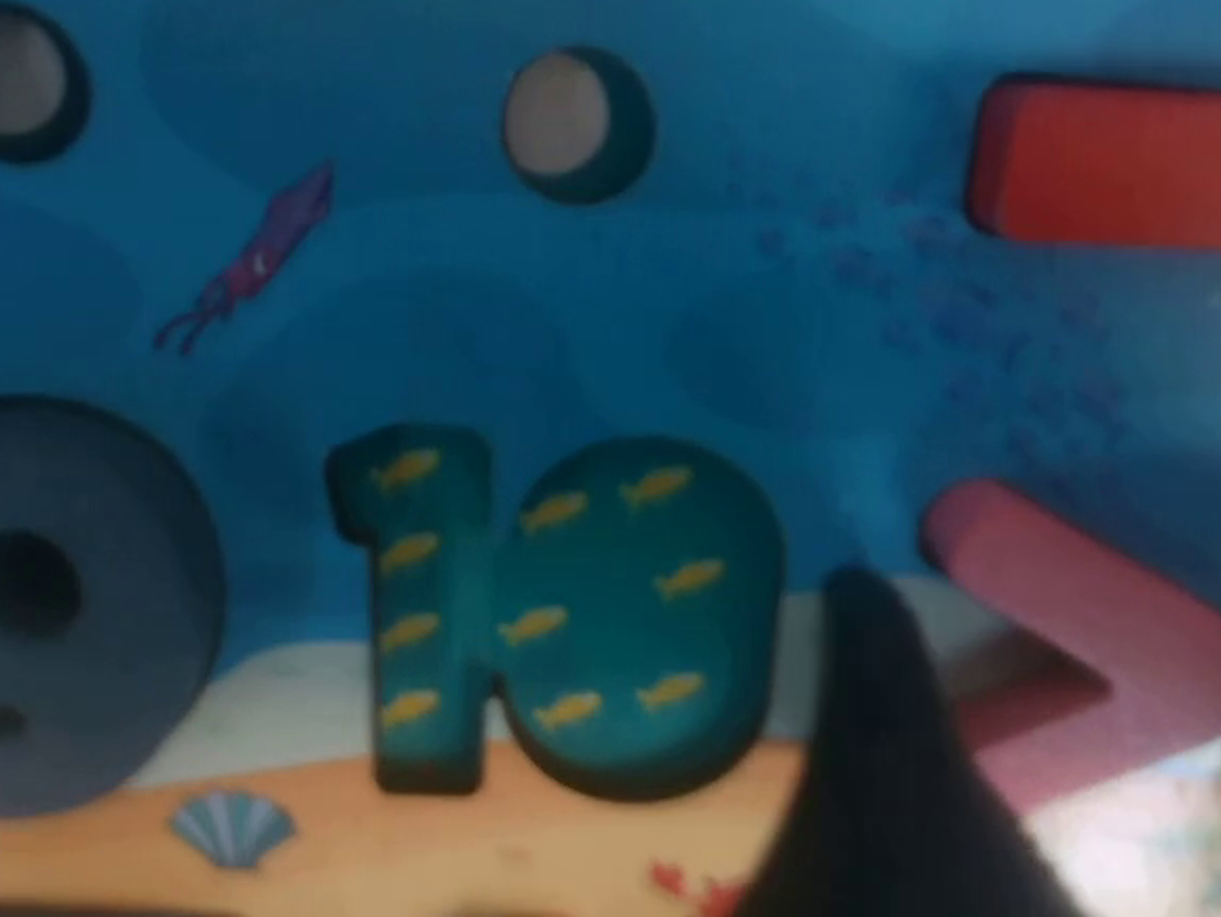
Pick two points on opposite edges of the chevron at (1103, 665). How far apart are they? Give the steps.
True size ~ 2.7 cm
Edge pixels: (1042, 508), (1142, 764)
Apparent size = sqrt((1142 - 1042)**2 + (764 - 508)**2) = 275 px
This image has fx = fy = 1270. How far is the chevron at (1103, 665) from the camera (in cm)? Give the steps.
Depth = focal length * true size / apparent size = 1270 * 2.7 / 275 = 12.5 cm
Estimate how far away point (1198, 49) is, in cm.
10.5
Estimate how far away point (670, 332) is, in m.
0.113
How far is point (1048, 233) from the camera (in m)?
0.105
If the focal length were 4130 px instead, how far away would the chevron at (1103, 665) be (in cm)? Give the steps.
Depth = focal length * true size / apparent size = 4130 * 2.7 / 275 = 40.5 cm
